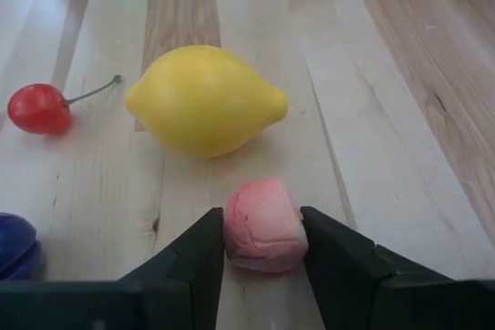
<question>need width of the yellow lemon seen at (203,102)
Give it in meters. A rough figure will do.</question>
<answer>0.05 m</answer>
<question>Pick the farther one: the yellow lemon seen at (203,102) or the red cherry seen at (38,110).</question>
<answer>The red cherry</answer>
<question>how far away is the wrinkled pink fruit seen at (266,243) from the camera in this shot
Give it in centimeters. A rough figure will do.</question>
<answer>9 cm</answer>
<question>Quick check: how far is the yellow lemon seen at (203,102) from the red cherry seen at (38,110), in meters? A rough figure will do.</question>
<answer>0.08 m</answer>
